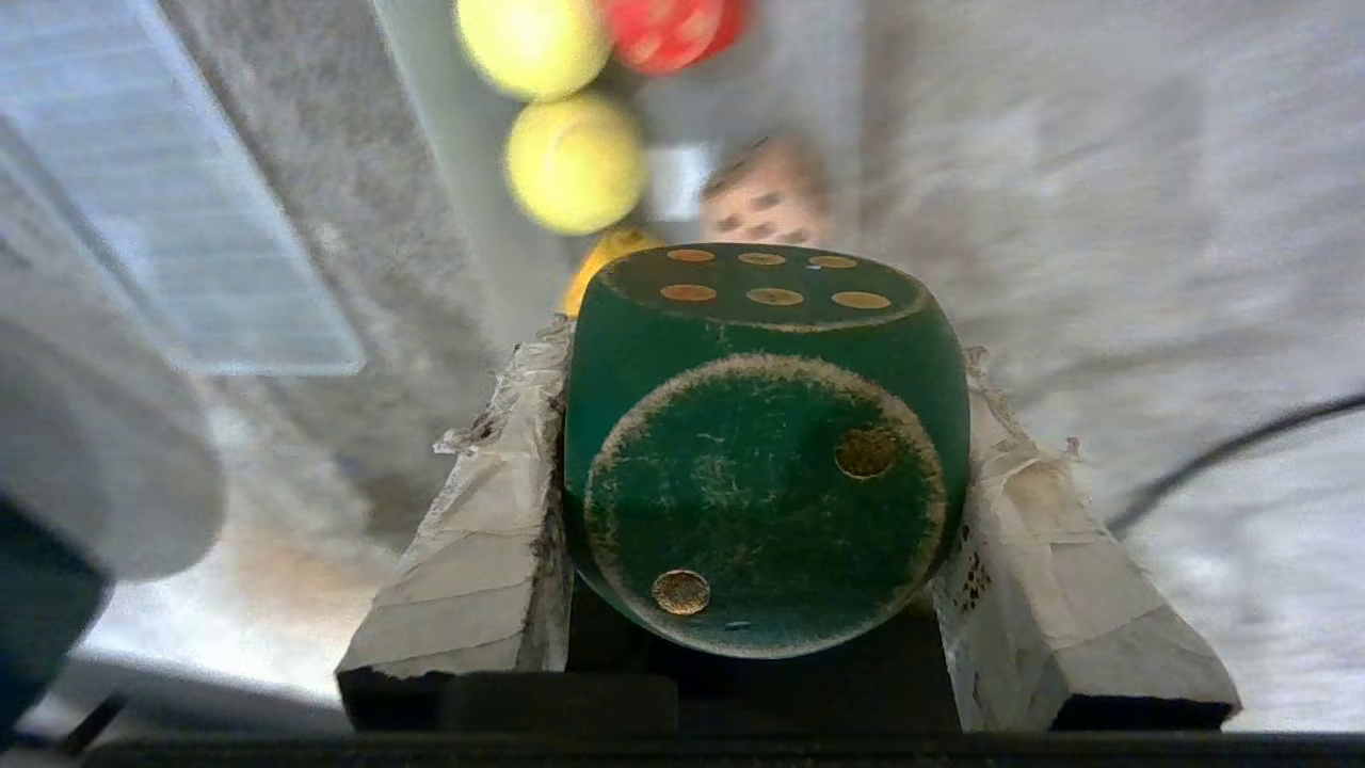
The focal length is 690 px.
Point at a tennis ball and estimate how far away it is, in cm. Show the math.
Pixel: (576, 172)
Edges: (507, 179), (643, 151)
Size in pixels = sqrt((643 - 507)^2 + (179 - 151)^2) = 139 px
Physical size: about 6.6 cm
Distance = focal length * physical size / size in pixels = 690 * 6.6 / 139 = 32.8 cm
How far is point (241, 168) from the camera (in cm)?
42.9
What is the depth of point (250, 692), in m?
1.208
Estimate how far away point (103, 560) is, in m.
0.938
